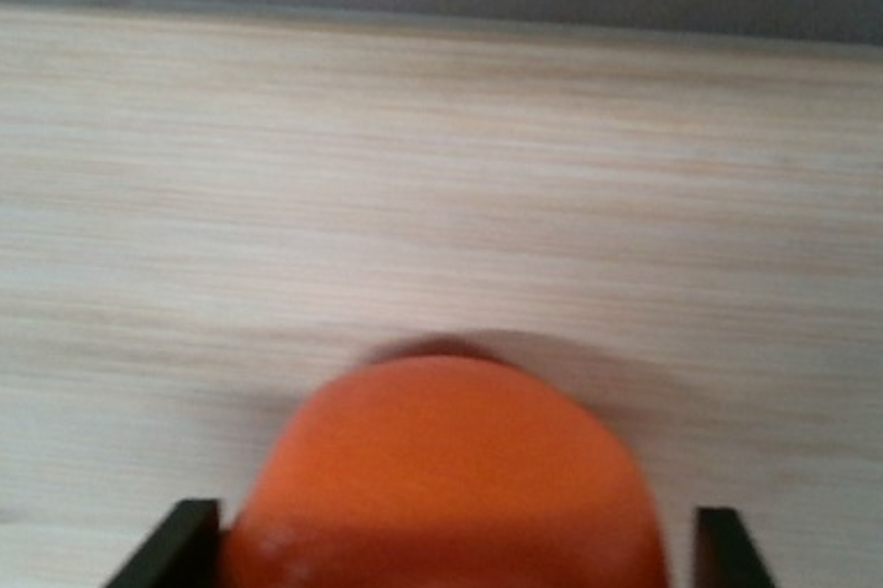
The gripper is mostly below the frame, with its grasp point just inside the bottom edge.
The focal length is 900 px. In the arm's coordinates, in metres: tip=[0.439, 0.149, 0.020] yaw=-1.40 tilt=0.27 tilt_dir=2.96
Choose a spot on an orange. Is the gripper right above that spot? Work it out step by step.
Orange: pixel (446, 563)
Spot straight below the gripper: (469, 515)
Offset right in the image ≈ 0.005 m (measured parallel to the ground, though from here the point appears left of the landing spot)
Offset up in the image ≈ 0.028 m (measured parallel to the ground, though from here the point appears below the landing spot)
Image right, in the arm's axes = (cos(yaw), sin(yaw)) = (cos(-1.40), sin(-1.40)) = (0.170, -0.985)
Image up, in the arm's axes = (-sin(yaw), cos(yaw)) = (0.985, 0.170)
Move = offset right · image right + offset up · image up = 0.005 · (0.170, -0.985) + 0.028 · (0.985, 0.170) = (0.028, 0.000) m
Target = tip + move = (0.439, 0.149) + (0.028, 0.000) = (0.467, 0.149) m
Length of the move = √(0.028² + 0.000²) = 0.028 m
Lined up (within 0.02 m)? 0.028 ≥ 0.02, so no
